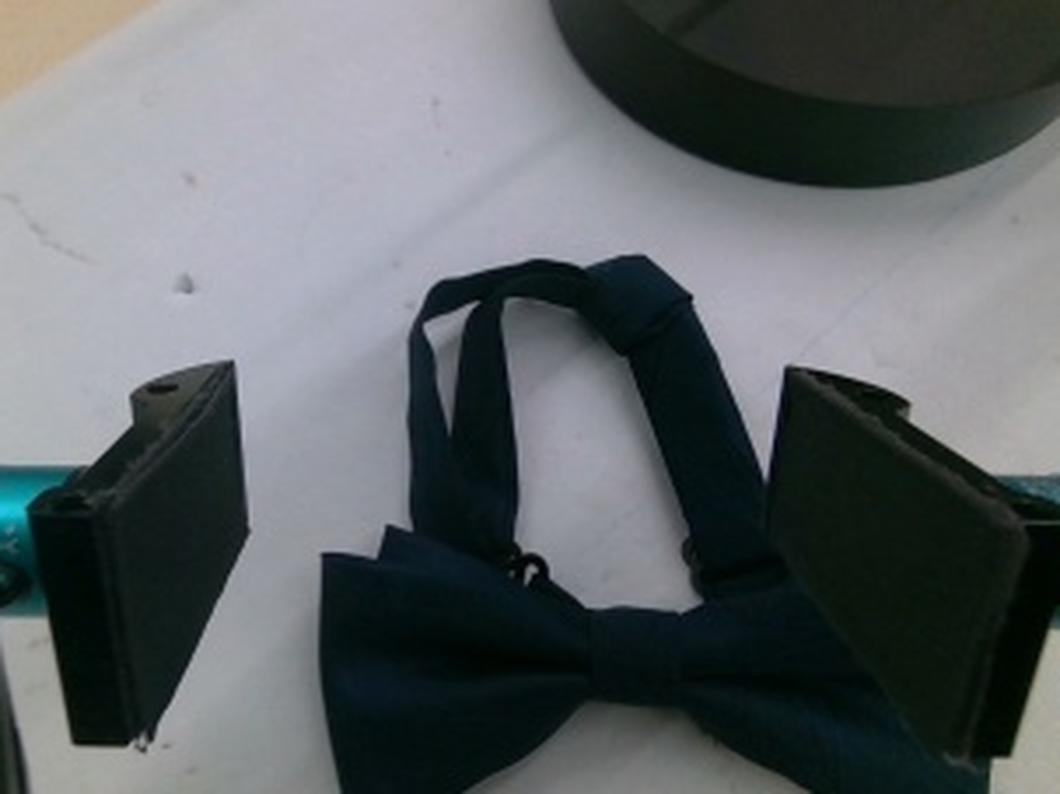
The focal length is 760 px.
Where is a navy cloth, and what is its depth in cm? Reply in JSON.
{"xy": [470, 652], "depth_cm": 14.2}
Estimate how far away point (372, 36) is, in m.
0.222
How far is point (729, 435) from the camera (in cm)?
15.7
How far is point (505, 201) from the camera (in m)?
0.197
